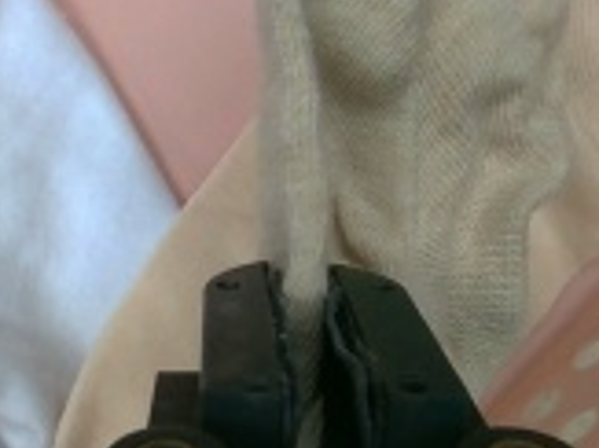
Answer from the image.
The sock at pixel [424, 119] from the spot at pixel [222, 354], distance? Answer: 67 mm
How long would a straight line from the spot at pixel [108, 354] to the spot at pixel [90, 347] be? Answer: 5 mm
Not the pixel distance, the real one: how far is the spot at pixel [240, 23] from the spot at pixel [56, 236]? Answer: 64 mm
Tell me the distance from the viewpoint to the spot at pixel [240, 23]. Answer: 185 mm
